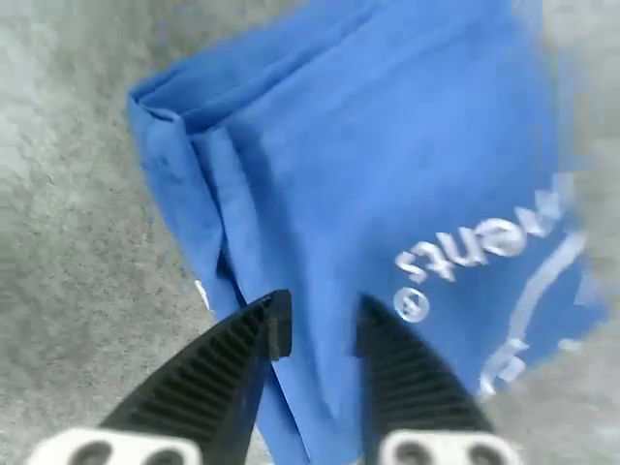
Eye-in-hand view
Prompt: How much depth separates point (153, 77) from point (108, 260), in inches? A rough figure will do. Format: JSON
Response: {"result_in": 1}

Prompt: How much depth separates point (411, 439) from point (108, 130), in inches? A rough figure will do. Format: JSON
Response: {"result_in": 4}

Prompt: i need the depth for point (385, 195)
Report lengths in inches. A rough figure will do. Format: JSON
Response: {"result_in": 7}

